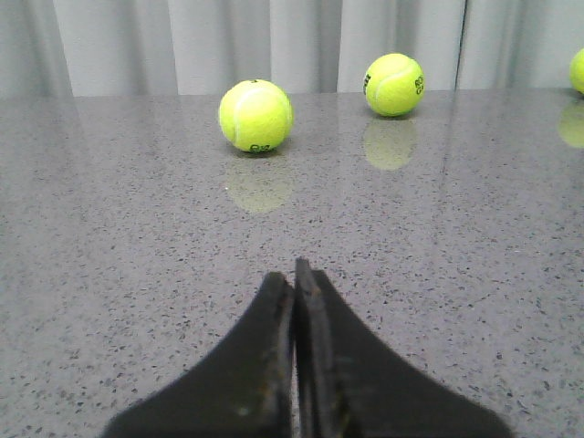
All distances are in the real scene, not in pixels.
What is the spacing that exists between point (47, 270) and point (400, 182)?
0.829 ft

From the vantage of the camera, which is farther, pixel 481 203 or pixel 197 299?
pixel 481 203

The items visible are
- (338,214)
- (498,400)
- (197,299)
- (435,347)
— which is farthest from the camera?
(338,214)

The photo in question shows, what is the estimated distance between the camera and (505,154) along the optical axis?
39.5 centimetres

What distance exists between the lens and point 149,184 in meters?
0.378

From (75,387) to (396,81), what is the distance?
41.3 cm

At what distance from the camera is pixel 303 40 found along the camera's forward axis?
0.615 m

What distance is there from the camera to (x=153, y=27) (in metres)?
0.631

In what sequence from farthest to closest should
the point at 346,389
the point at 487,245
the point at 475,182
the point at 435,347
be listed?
the point at 475,182 → the point at 487,245 → the point at 435,347 → the point at 346,389

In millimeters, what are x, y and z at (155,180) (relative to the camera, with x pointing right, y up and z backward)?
(-118, 16, -385)

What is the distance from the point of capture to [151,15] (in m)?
0.623

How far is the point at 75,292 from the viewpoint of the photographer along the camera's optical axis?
251 millimetres

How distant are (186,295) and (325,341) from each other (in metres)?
0.174

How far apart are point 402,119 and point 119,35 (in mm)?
418

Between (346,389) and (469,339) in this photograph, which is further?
(469,339)

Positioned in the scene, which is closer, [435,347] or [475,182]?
[435,347]

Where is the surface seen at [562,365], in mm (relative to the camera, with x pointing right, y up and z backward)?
(113, -70, -188)

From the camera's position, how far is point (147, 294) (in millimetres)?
245

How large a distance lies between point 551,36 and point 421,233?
1.564 feet

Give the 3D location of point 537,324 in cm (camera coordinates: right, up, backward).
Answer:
(11.3, -5.8, -20.9)

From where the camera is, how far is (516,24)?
23.78 inches

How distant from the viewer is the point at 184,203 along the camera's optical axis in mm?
342

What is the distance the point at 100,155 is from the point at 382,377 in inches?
17.27
